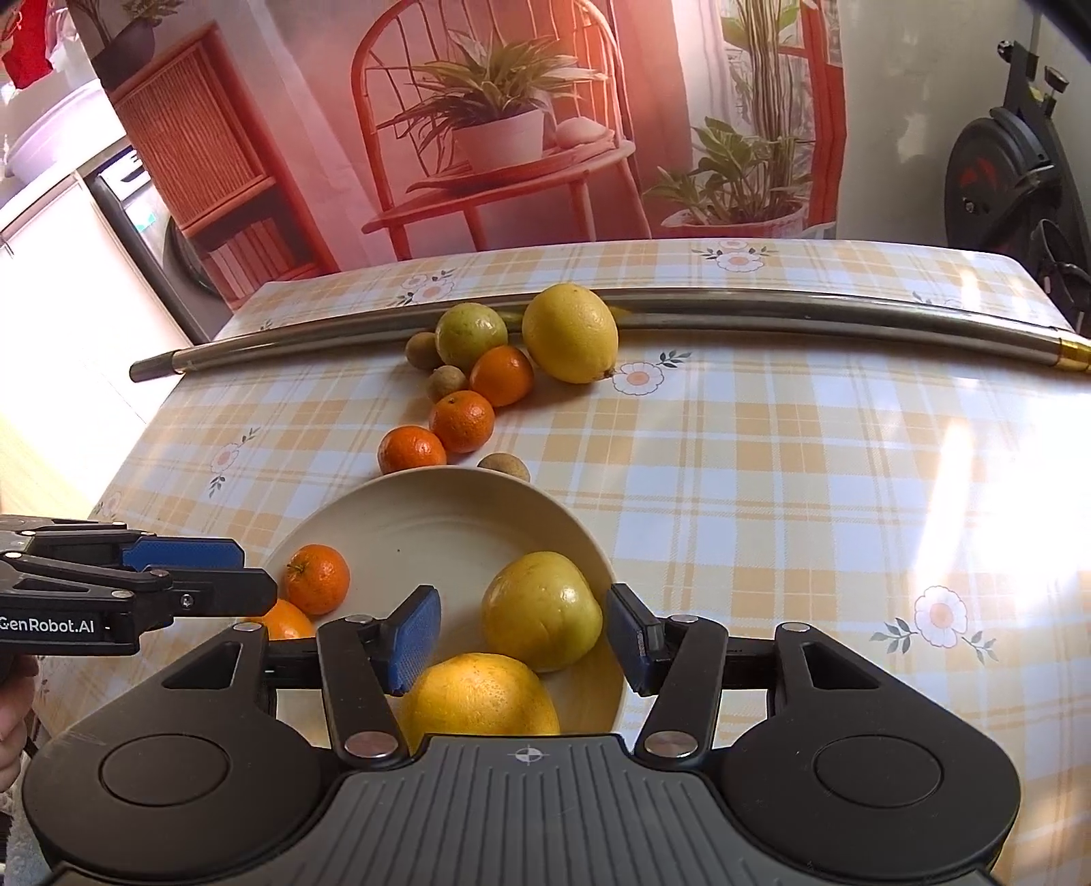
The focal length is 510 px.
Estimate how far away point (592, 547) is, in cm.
20.6
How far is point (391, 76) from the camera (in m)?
0.536
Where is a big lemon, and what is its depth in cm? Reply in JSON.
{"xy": [539, 610], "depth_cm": 17.9}
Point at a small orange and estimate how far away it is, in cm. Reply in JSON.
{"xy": [502, 376], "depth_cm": 29.4}
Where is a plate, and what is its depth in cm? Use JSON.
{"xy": [444, 527], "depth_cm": 25.8}
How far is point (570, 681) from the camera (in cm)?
18.4
